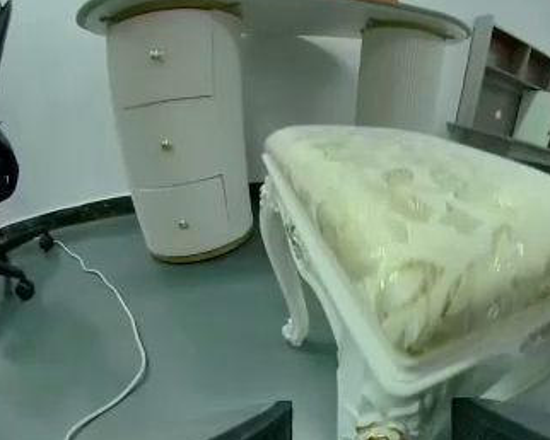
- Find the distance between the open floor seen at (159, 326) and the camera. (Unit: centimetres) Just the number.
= 63.6
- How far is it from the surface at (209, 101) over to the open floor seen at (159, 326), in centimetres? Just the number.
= 59.6
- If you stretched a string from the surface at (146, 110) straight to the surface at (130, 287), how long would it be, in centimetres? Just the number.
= 50.7
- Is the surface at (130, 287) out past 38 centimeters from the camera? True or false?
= True.
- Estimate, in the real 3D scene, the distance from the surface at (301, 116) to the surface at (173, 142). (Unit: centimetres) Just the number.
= 67.5
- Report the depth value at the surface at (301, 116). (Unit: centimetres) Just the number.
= 121.8
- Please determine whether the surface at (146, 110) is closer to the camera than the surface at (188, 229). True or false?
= True.
